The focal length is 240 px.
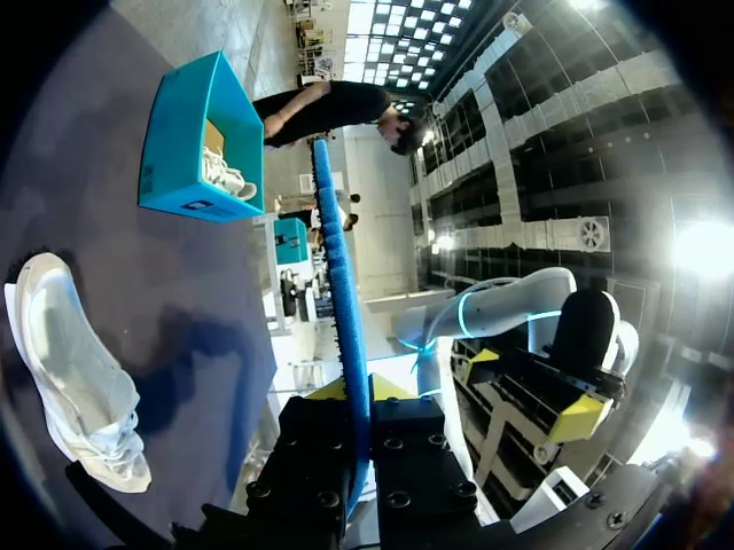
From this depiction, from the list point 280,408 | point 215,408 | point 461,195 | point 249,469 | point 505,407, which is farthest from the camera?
point 461,195

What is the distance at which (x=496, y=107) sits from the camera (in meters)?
4.337

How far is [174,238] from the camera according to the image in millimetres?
378

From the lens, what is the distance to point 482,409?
19.359 feet

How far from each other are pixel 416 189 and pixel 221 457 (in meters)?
8.467

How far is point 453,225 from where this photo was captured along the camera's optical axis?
7088 mm

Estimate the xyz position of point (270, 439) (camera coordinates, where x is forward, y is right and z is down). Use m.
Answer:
(2.302, -1.142, 1.909)

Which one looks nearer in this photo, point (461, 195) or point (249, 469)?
point (249, 469)

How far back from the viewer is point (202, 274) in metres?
0.491

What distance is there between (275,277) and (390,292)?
650.7 centimetres

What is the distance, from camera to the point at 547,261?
424.2 centimetres

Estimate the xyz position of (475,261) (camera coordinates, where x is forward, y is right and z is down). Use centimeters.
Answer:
(646.4, 317.3, -54.9)

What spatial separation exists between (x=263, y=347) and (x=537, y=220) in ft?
18.676

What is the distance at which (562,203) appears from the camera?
3.632 metres

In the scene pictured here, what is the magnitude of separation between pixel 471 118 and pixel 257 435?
27.764 feet

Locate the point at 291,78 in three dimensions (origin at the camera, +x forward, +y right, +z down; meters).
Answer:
(5.091, -2.176, -6.033)

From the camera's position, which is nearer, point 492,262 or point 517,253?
point 517,253

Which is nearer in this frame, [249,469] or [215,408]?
[215,408]

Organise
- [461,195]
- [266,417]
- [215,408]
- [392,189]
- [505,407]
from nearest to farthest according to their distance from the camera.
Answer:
[215,408] → [266,417] → [505,407] → [461,195] → [392,189]

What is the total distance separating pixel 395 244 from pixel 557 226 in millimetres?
5043

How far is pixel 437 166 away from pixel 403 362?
7274mm

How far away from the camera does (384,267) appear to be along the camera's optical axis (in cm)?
776.1

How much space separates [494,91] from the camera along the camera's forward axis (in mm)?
4127
